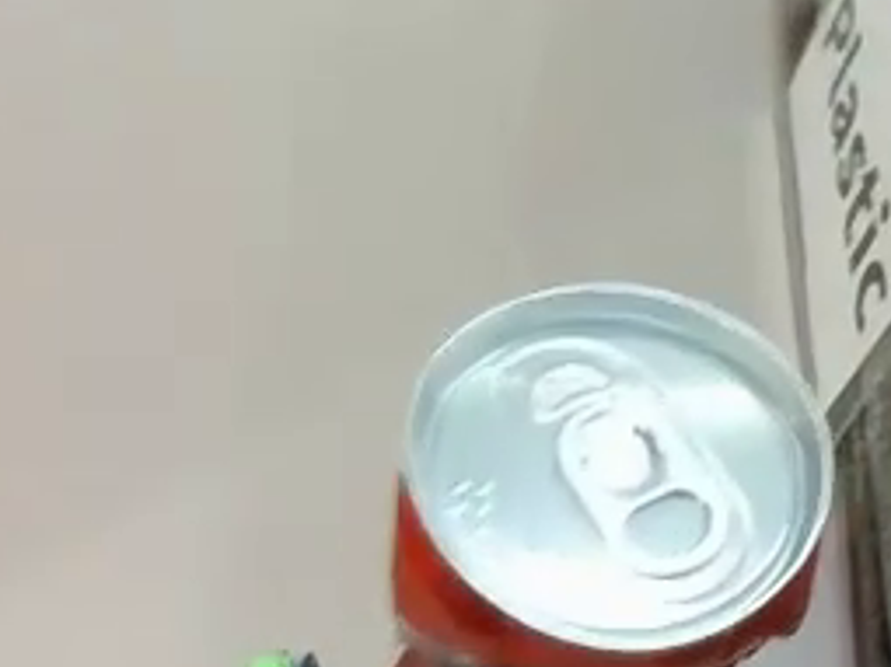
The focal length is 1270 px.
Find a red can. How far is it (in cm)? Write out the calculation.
Position in the image: (616, 455)
Edge pixels: (393, 574), (787, 633)
Size in pixels = sqrt((787 - 393)**2 + (633 - 574)**2) = 398 px
True size ~ 4.7 cm
Distance from the camera = focal length * true size / size in pixels = 1270 * 4.7 / 398 = 15.0 cm
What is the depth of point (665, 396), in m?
0.155
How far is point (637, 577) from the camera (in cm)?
13.9
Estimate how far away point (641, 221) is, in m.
0.333
